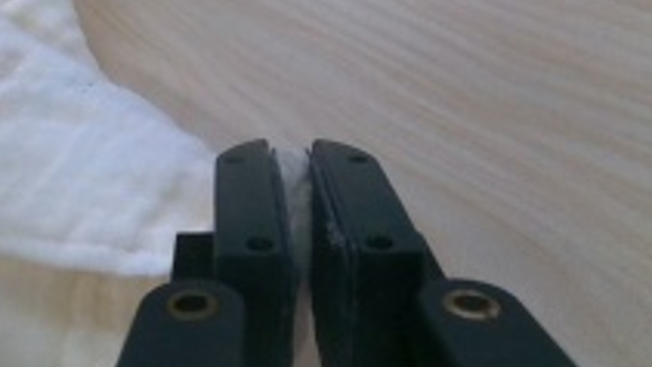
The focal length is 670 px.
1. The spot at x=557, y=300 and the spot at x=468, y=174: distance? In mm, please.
34
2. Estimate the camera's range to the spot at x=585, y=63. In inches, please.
7.0
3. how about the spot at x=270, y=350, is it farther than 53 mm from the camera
yes
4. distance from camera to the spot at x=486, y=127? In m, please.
0.168
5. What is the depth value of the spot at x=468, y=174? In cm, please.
16.1
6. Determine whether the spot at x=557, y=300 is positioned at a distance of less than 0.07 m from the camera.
no
